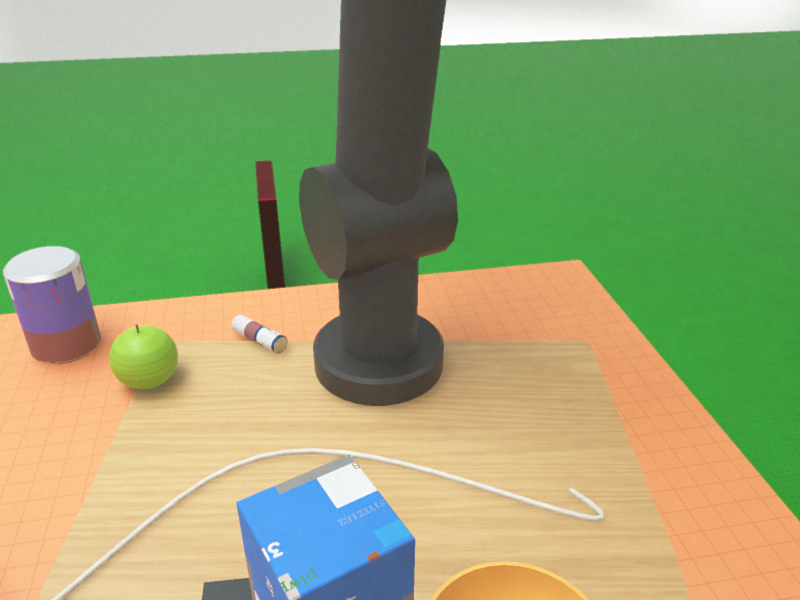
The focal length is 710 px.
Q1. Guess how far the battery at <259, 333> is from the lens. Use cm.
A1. Approximately 79.4 centimeters

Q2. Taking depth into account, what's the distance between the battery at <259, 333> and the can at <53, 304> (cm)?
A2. Approximately 21.2 centimeters

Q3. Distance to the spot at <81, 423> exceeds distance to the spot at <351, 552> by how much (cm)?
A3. Approximately 34.5 centimeters

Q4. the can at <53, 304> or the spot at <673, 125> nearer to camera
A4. The can at <53, 304>

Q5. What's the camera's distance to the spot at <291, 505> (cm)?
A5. Approximately 37.6 centimeters

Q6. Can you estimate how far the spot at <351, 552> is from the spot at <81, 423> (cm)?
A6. Approximately 44.9 centimeters

